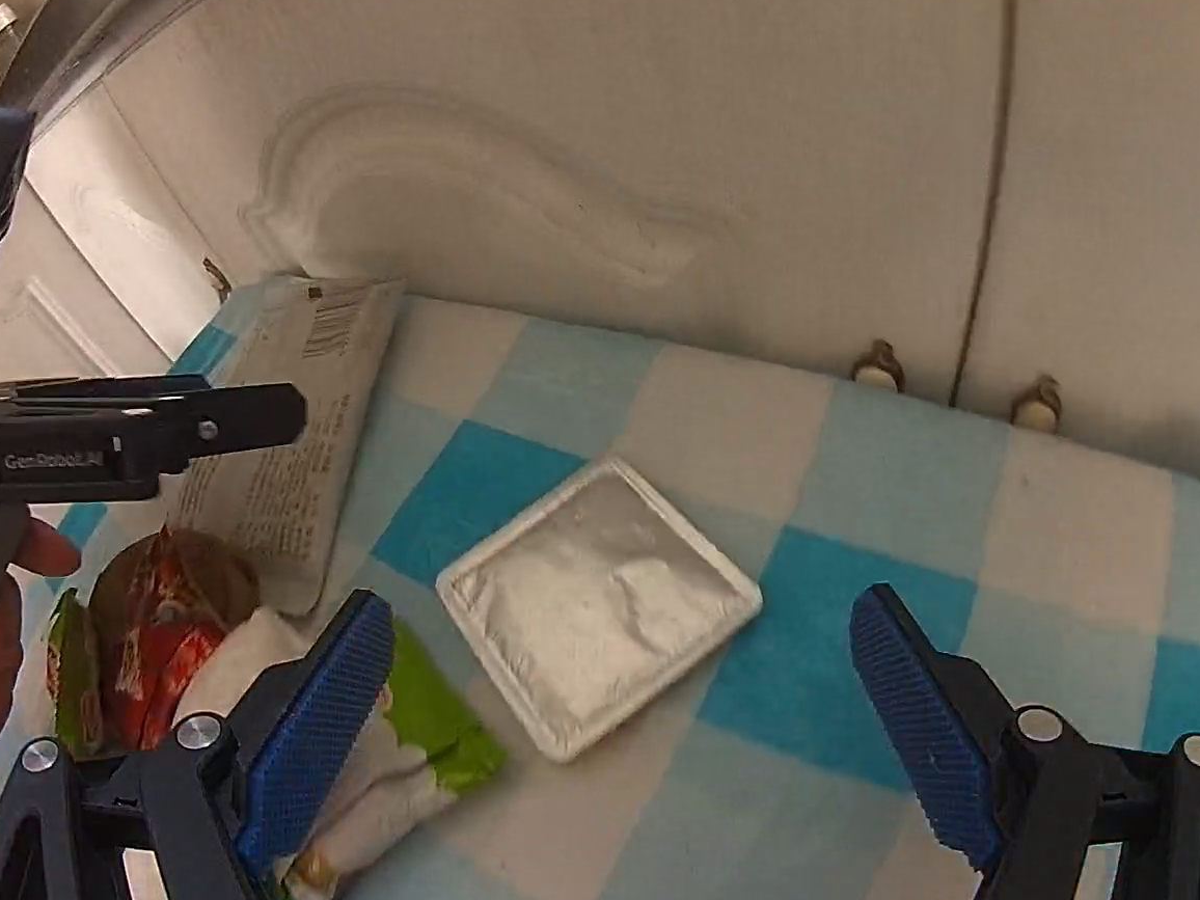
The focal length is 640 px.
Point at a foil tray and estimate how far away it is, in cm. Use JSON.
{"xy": [598, 604], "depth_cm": 16.3}
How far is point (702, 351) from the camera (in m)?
0.210
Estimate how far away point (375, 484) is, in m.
0.207
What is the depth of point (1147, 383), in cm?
15.4
